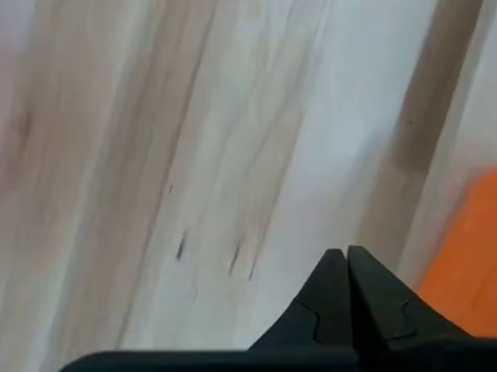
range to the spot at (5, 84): 0.20 m
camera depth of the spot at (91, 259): 0.21 m
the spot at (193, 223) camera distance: 0.20 m
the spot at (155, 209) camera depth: 0.20 m
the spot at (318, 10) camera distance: 0.19 m
